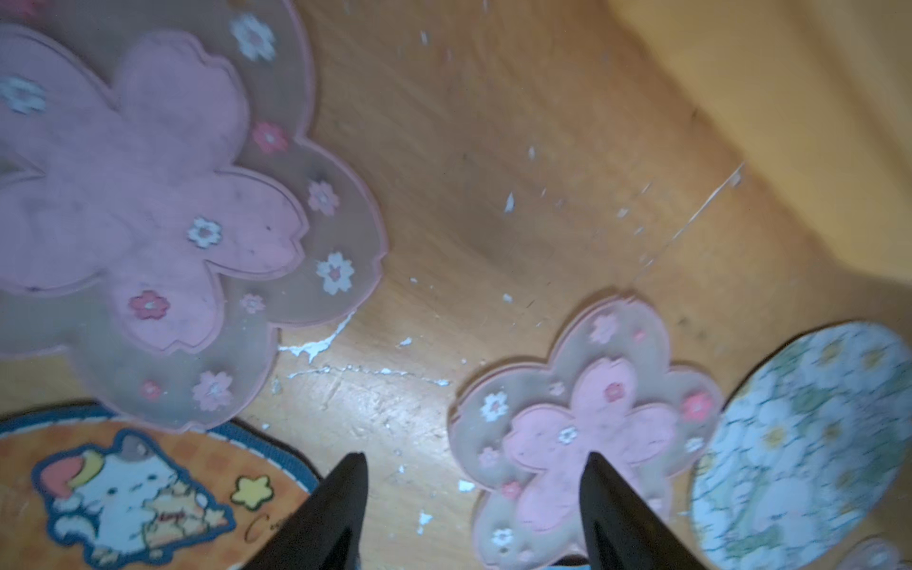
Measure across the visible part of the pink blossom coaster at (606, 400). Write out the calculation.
Physical size ≈ 13.6 cm
Edge pixels: (476, 510), (693, 369)
Apparent size = √((693 - 476)² + (510 - 369)²) = 259 px
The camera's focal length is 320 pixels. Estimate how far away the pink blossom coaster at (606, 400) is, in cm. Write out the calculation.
Depth = focal length · physical size / apparent size = 320 · 13.6 / 259 = 16.8 cm
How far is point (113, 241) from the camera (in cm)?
11.0
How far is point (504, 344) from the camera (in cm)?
14.7
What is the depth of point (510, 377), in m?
0.152
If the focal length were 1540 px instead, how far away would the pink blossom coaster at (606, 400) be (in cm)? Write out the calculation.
Depth = focal length · physical size / apparent size = 1540 · 13.6 / 259 = 80.9 cm
